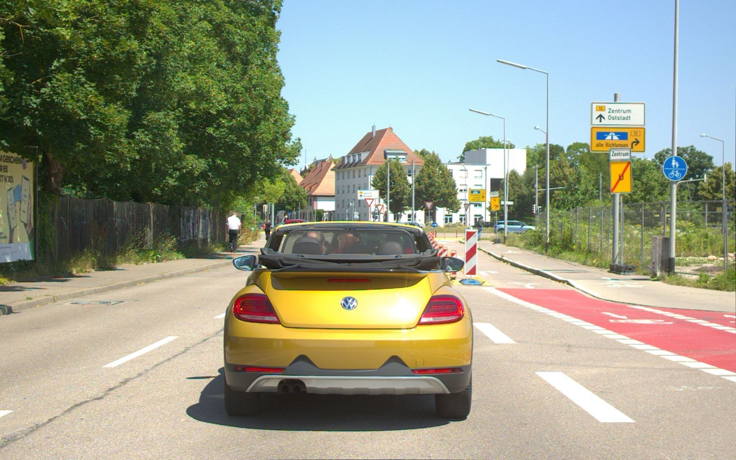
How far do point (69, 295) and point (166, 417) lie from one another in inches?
618

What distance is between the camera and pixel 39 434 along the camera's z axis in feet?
30.6

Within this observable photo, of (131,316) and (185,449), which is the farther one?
(131,316)

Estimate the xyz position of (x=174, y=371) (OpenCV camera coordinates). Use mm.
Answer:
(-1902, 1447, 13106)

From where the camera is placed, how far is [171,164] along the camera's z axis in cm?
3944

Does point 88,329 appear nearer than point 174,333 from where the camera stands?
No

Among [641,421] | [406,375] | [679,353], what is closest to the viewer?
[406,375]

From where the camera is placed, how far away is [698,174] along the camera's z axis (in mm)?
31587

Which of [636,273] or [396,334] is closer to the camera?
[396,334]

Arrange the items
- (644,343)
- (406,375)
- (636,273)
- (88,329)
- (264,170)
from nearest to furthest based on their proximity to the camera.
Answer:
1. (406,375)
2. (644,343)
3. (88,329)
4. (636,273)
5. (264,170)

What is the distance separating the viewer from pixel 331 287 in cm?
855

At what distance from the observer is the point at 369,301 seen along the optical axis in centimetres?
868

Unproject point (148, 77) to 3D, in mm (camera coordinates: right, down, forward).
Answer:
(-5140, -3475, 31133)

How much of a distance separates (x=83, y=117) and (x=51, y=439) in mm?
17795

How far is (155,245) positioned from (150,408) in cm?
3402

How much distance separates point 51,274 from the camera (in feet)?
98.4

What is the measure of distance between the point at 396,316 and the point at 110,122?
19477 mm

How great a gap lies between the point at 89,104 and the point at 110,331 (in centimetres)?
948

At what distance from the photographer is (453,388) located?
27.9 feet

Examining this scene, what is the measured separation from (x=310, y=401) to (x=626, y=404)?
359 cm

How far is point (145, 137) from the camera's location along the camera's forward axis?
110ft

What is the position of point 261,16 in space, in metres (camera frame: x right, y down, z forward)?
(-3.80, -7.53, 47.75)

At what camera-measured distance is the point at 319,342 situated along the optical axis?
854 cm
